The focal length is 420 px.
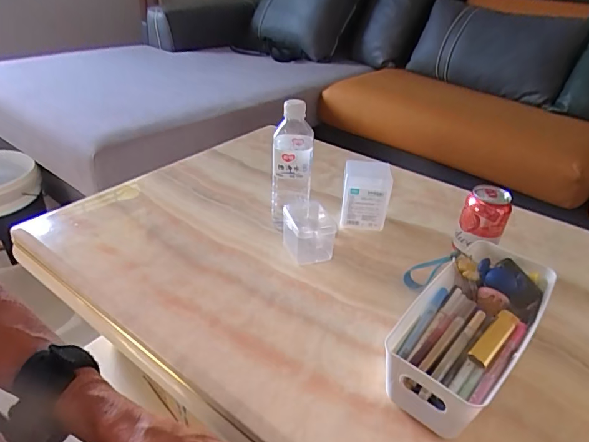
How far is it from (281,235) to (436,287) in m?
0.28

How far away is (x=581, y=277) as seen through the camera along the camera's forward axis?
2.052ft

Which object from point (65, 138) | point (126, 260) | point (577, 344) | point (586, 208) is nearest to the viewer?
point (577, 344)

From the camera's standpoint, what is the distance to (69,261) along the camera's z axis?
613 mm

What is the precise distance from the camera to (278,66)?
2.00m

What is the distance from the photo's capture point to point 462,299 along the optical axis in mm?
487

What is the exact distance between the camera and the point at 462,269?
509 mm

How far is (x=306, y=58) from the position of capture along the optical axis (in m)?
1.89

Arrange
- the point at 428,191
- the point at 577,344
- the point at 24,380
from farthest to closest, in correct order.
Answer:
1. the point at 428,191
2. the point at 577,344
3. the point at 24,380

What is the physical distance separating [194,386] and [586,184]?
1.20 m

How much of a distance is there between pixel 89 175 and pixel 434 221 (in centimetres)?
82.9

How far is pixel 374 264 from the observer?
0.63 meters

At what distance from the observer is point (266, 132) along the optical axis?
1.00 metres

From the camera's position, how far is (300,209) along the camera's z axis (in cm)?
67.0

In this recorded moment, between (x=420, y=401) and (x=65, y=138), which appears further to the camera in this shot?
(x=65, y=138)

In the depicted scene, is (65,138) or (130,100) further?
(130,100)

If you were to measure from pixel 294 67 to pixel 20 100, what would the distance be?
113.5cm

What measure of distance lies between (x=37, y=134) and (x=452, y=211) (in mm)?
1089

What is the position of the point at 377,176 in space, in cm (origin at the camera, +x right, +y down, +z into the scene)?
(13.5, -7.1, 67.1)

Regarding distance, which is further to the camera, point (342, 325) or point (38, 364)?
point (342, 325)

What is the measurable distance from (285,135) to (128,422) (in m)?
0.46

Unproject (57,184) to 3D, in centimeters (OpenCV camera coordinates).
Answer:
(-70.2, -10.8, 122.8)

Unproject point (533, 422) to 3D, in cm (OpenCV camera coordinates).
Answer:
(24.7, 20.9, 43.0)
